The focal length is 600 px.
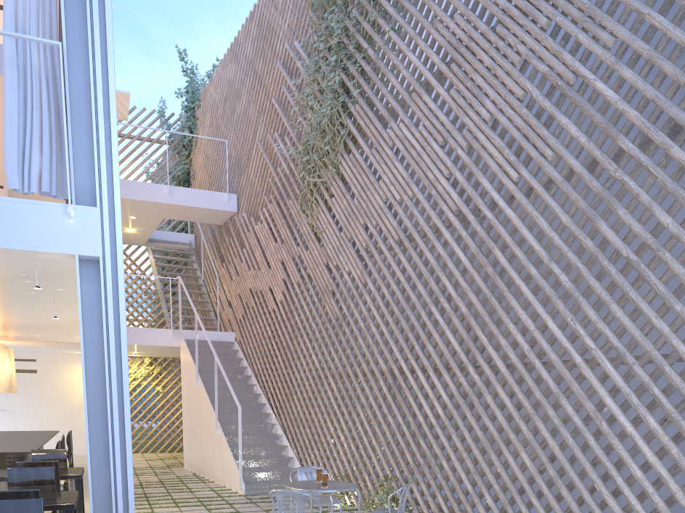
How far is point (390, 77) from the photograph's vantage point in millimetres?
4068

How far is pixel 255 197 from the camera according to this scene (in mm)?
6177

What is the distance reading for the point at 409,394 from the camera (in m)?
3.44

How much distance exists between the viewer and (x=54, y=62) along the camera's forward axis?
251 cm

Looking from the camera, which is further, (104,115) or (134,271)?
(134,271)

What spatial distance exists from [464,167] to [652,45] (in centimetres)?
141

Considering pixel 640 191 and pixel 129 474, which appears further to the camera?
pixel 640 191

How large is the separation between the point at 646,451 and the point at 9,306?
333 centimetres

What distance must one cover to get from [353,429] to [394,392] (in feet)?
1.87

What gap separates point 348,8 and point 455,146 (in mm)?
1616

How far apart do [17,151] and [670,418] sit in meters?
2.45

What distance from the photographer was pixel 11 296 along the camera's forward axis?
317 centimetres

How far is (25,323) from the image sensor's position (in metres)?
4.28

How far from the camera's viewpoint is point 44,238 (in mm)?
2236

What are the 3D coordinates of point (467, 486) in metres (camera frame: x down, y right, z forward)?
(1.10, 0.64, 2.85)

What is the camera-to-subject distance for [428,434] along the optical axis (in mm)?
3209

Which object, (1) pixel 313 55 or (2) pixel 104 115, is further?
(1) pixel 313 55

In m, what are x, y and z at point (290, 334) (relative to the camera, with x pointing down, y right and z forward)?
(0.63, -0.44, 5.19)

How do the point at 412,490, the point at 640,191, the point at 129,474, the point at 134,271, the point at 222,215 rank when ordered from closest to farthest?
1. the point at 129,474
2. the point at 640,191
3. the point at 412,490
4. the point at 222,215
5. the point at 134,271

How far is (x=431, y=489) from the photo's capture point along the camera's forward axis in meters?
4.67

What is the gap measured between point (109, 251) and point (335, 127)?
253 cm

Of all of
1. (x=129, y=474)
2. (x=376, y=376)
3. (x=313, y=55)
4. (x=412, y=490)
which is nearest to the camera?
(x=129, y=474)

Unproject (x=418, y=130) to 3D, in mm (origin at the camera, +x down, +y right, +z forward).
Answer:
(-626, 413, 3760)
